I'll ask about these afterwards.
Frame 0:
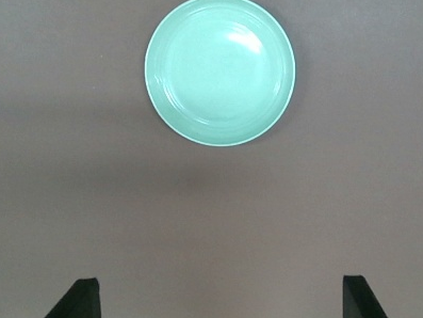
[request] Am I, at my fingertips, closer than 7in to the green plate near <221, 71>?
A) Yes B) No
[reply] B
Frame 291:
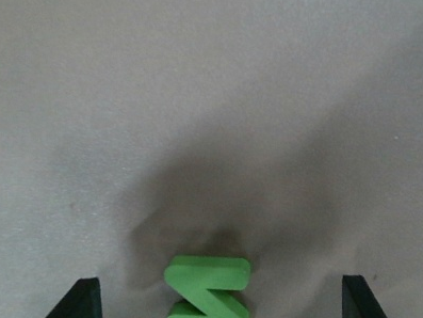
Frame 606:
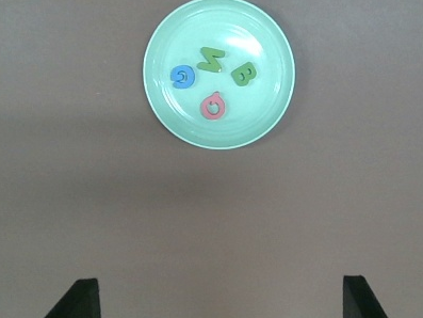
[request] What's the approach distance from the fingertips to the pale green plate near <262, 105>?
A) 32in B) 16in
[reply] B
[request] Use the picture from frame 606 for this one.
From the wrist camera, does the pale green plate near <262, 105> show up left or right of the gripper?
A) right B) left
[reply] A
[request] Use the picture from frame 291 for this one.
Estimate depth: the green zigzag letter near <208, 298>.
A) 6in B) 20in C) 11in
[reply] A
